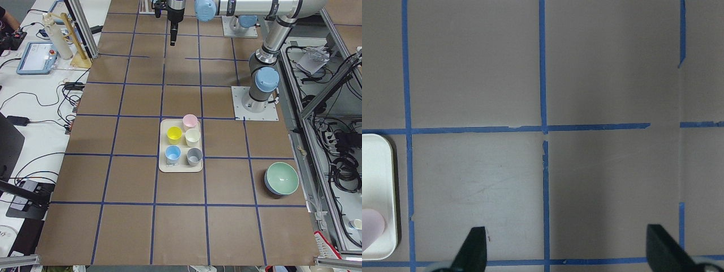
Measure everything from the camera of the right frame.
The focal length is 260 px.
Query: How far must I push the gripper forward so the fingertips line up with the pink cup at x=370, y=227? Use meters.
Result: 0.250 meters
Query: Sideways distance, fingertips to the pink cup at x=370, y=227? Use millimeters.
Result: 297 millimeters to the left
